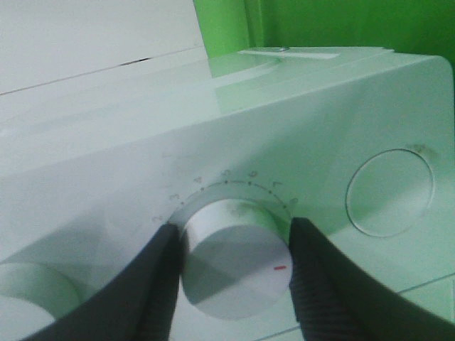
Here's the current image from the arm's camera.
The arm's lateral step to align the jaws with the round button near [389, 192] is 6 centimeters to the right.
